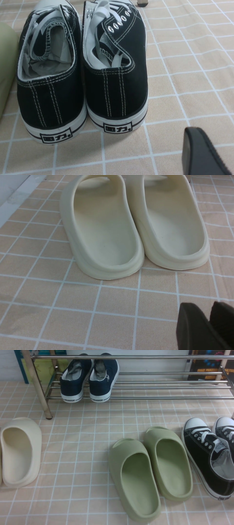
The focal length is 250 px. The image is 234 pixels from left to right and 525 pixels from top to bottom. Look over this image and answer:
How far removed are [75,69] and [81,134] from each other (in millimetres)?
76

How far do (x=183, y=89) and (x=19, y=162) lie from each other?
207mm

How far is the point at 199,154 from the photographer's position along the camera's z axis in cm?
9.0

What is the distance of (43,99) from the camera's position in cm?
22.6

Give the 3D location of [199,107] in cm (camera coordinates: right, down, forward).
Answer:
(9.6, 2.3, 29.2)

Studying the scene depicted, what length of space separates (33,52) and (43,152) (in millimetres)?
109

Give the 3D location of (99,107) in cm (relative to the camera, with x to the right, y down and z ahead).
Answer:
(-1.7, 2.0, 24.9)

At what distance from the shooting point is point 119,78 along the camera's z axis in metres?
0.225

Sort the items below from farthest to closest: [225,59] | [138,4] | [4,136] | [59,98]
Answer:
[138,4] > [225,59] > [4,136] > [59,98]

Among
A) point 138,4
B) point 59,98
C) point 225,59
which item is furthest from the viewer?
point 138,4

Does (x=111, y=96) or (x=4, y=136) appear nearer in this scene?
(x=111, y=96)

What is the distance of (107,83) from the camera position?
0.228 meters

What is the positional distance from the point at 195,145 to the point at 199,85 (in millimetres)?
235

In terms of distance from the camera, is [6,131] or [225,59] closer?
[6,131]

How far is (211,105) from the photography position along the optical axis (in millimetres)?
293

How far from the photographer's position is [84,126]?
28.1 cm

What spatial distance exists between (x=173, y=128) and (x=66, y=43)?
6.08 inches

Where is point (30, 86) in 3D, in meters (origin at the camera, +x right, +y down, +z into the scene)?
(-0.075, -0.001, 0.218)

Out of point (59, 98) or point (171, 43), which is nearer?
point (59, 98)

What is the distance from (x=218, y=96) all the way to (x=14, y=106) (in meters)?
0.251

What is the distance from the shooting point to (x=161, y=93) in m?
0.312

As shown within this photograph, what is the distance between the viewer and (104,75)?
223mm

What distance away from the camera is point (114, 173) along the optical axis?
239mm
